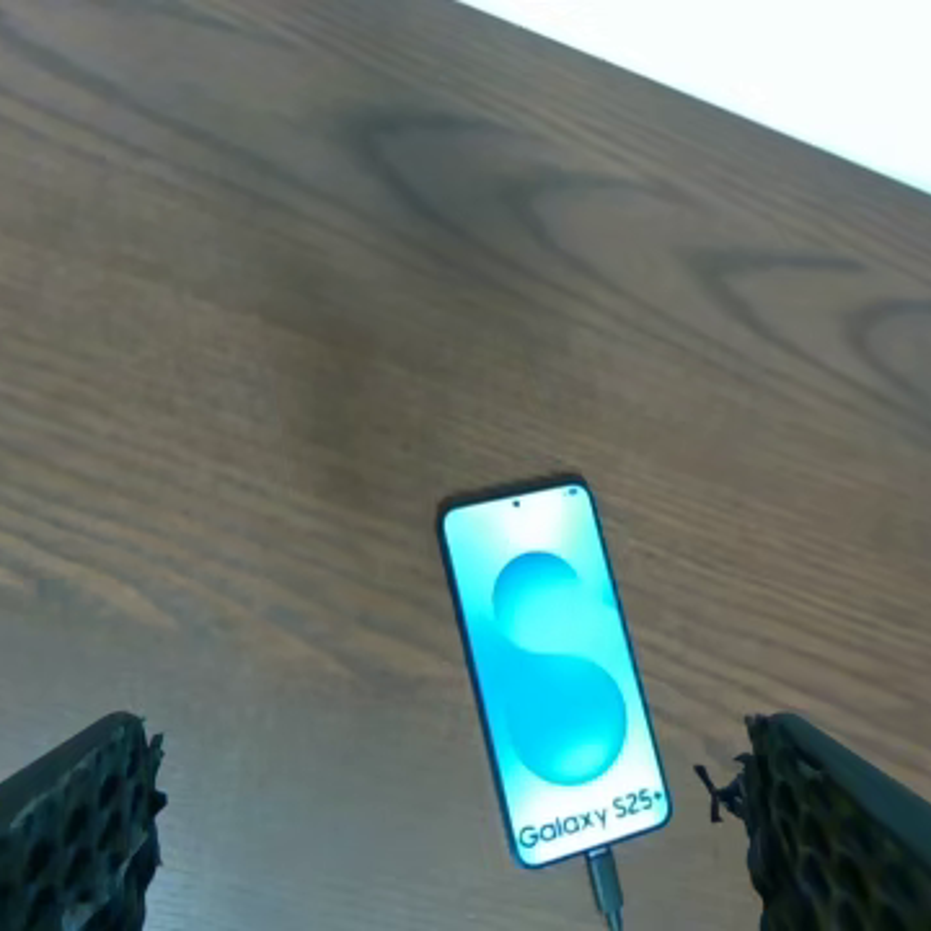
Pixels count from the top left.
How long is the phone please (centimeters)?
15.9
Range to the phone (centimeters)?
37.8
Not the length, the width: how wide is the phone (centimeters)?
7.2
